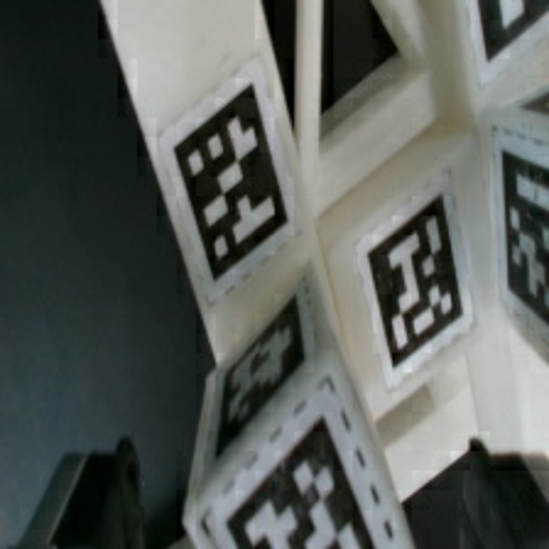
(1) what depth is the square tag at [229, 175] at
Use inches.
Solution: 4 inches
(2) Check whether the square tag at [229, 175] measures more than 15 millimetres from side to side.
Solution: yes
